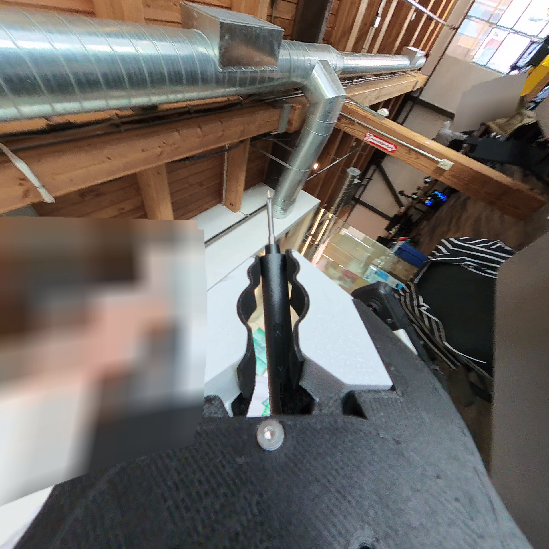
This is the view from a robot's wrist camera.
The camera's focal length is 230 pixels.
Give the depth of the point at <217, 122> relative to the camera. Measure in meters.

1.951 m.

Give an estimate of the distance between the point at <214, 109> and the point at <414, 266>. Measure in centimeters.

369.6 cm.

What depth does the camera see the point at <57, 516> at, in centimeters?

4.2 cm.

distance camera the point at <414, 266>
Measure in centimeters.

391.0 cm.

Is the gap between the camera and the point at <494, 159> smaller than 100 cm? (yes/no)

No.

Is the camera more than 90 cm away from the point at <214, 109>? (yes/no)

Yes.

